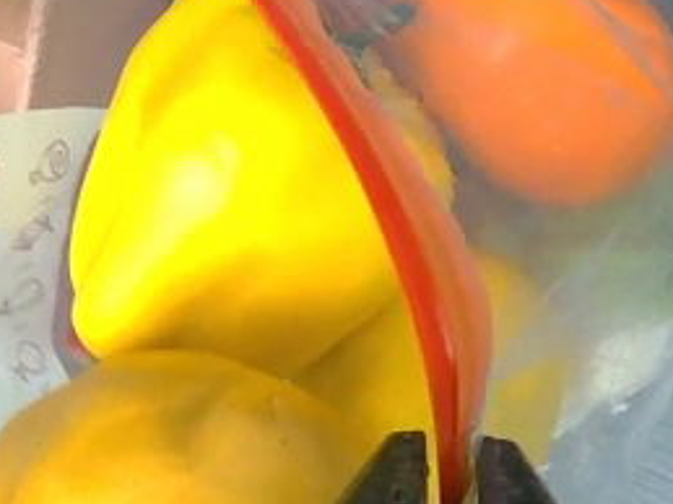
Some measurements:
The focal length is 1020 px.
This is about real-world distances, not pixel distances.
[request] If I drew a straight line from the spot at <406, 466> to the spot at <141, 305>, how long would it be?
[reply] Approximately 9.9 cm
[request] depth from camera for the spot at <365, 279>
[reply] Approximately 20.9 cm
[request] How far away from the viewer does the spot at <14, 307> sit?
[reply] Approximately 22.7 cm
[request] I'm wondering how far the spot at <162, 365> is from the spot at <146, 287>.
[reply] Approximately 2.2 cm
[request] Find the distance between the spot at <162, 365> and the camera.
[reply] Approximately 19.4 cm
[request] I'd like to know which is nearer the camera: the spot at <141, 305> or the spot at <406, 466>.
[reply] The spot at <406, 466>
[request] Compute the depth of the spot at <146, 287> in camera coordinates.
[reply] Approximately 21.1 cm
